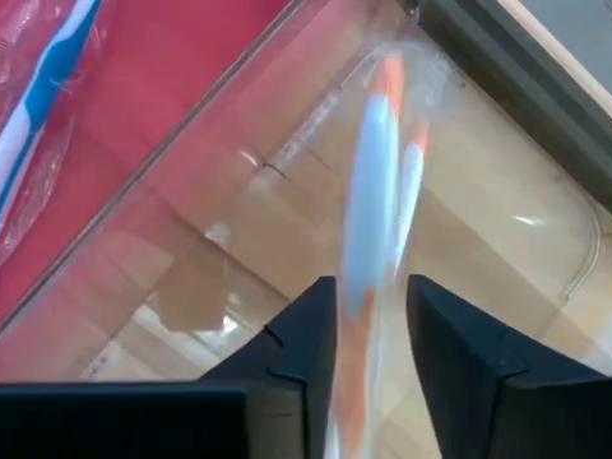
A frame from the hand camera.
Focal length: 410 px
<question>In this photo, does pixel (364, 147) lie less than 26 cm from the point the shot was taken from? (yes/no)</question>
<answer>yes</answer>
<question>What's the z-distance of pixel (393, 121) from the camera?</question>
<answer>approx. 16.6 cm</answer>
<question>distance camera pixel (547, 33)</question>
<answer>approx. 15.5 cm</answer>
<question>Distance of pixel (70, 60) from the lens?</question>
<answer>approx. 16.0 cm</answer>
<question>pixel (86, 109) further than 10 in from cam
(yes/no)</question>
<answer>no</answer>
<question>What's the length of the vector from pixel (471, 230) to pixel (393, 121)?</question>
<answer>approx. 5.9 cm</answer>
